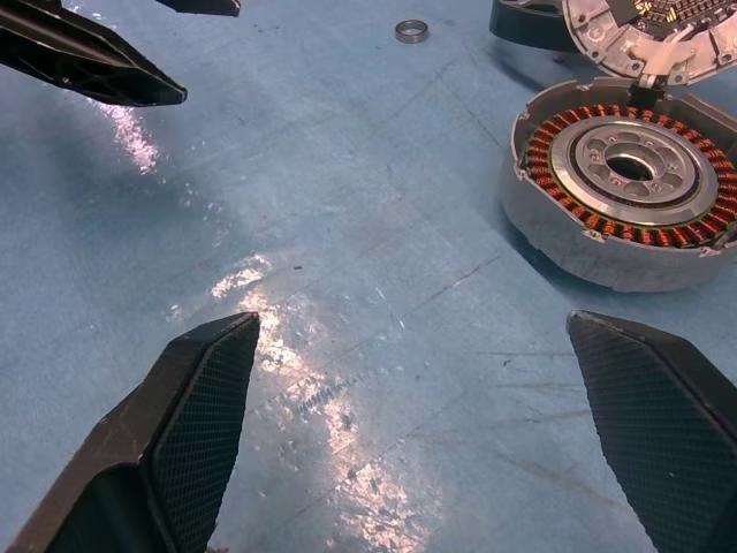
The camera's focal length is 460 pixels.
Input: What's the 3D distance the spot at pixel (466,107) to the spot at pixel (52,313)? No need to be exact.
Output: 22 cm.
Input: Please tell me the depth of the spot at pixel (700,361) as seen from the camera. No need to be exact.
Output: 7 cm.
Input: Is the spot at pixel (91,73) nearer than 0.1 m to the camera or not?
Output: No.
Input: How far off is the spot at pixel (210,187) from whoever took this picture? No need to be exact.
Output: 21 cm.
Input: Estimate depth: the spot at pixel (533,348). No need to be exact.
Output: 16 cm.
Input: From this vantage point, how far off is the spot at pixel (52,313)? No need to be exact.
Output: 18 cm.
